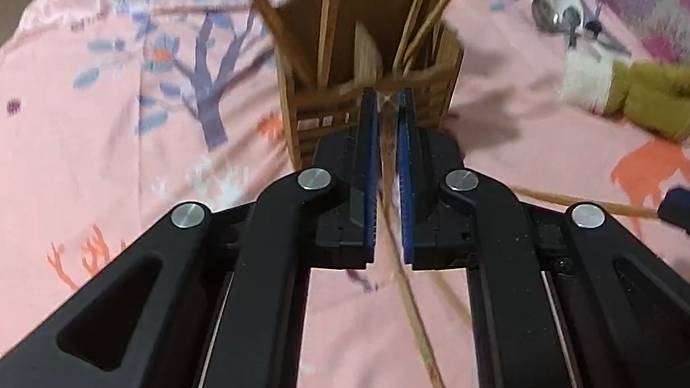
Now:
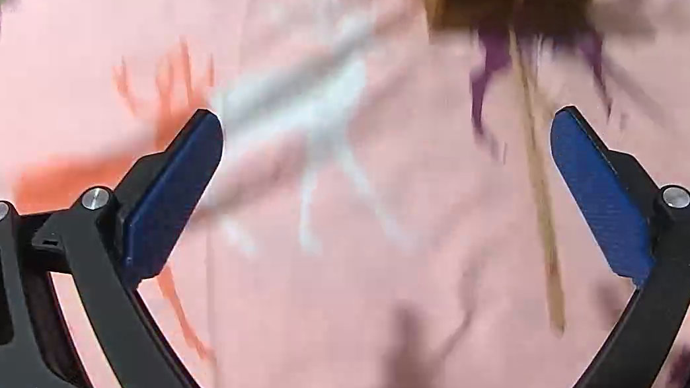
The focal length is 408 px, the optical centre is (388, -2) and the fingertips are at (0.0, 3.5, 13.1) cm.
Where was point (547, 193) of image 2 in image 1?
[417, 308]
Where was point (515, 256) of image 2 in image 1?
[400, 363]
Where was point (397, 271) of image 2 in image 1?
out of view
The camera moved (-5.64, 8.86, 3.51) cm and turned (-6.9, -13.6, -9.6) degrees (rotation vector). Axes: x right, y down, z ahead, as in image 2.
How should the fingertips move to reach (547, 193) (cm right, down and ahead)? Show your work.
Same point in image 1: (417, 308)
Lens distortion: too large to triangulate
Depth by eye ≈ 22.5 cm
Right of the camera ≈ 10.2 cm
Down from the camera ≈ 12.5 cm
From the fingertips = (right, down, depth) - fingertips = (10.2, 12.5, 22.5) - (0.0, 3.5, 13.1) = (10.2, 9.0, 9.4) cm
Between the fingers? no
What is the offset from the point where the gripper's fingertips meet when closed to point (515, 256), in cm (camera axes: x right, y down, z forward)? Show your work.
Same point in image 1: (400, 363)
Lens distortion: too large to triangulate
Depth by eye ≈ 19.3 cm
Right of the camera ≈ 7.4 cm
Down from the camera ≈ 14.9 cm
From the fingertips = (right, down, depth) - fingertips = (7.4, 14.9, 19.3) - (0.0, 3.5, 13.1) = (7.4, 11.4, 6.2) cm
Between the fingers? no
